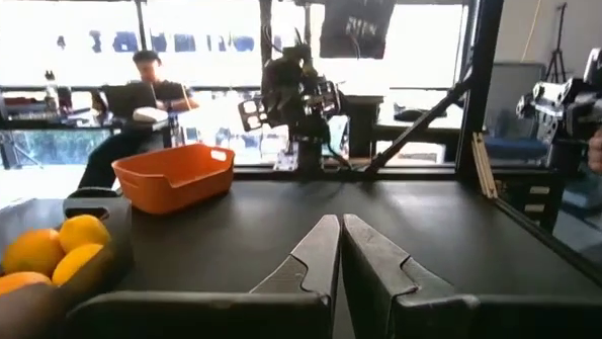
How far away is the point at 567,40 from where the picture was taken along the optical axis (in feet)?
8.078

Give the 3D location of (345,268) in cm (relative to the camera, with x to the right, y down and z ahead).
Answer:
(1.3, 2.9, 9.4)

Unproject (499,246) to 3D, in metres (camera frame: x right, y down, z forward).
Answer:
(0.283, 0.110, 0.455)

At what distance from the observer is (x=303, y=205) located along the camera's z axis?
593mm

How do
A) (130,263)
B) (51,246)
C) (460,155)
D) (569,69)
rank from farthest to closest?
(569,69), (460,155), (130,263), (51,246)

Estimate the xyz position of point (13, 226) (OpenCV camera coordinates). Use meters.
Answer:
(-0.345, 0.068, 0.401)

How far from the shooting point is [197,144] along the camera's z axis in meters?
0.722

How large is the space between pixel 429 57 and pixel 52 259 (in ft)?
9.938

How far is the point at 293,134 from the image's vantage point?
71.0cm

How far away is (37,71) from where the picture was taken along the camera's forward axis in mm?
2667

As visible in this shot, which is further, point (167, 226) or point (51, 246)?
point (167, 226)

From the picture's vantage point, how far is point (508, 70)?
2.348 metres

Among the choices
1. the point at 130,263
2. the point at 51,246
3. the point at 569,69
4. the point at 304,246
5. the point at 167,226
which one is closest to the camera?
the point at 304,246

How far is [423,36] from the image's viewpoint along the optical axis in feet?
9.121

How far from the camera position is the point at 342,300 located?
0.355 meters

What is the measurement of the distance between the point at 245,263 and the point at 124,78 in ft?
9.222

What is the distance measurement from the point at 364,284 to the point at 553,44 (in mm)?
3288

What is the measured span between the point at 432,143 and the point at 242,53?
2208 mm

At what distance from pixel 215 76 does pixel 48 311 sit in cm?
272.8

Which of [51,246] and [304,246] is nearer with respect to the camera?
[304,246]

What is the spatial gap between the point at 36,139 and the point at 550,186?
12.666 ft

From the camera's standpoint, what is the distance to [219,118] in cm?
290.5
